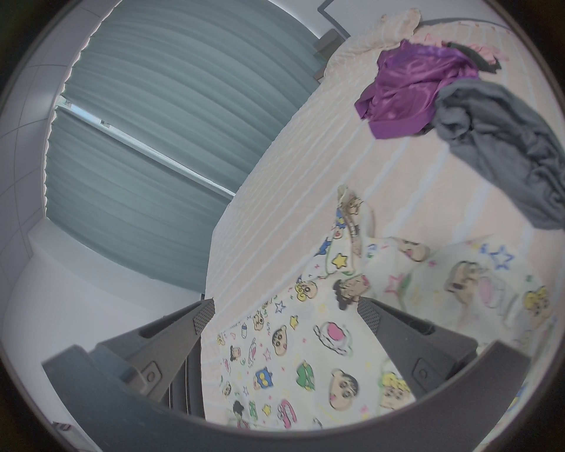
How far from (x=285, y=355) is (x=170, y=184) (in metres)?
1.580

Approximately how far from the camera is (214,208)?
146.9cm

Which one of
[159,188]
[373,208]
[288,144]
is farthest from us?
[159,188]

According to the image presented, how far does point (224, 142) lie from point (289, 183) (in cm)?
103.3

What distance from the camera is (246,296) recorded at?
0.398m

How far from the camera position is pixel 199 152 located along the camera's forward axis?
1.139 meters

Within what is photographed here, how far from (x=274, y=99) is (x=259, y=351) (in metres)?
1.584

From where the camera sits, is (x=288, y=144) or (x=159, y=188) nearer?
(x=288, y=144)

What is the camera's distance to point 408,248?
0.144 meters

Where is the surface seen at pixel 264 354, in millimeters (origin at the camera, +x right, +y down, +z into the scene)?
(-36, 253, 247)

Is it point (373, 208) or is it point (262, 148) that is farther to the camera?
point (262, 148)

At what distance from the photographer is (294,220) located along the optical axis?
37.7cm

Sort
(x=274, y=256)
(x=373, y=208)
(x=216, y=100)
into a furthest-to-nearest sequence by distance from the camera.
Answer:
(x=216, y=100) > (x=274, y=256) > (x=373, y=208)

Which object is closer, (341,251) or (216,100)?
(341,251)

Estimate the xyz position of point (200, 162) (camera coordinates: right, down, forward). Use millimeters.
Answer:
(-716, -560, 1184)

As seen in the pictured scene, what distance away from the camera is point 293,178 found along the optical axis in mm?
482

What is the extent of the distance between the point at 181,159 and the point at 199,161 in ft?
0.562

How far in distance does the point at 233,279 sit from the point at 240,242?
154 millimetres

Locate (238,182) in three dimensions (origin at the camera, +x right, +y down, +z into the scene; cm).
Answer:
(-41.6, -41.3, 137.8)

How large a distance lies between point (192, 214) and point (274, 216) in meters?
1.320

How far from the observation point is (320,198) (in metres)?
0.335

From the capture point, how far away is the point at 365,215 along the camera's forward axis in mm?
217

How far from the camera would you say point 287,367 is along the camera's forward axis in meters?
0.196
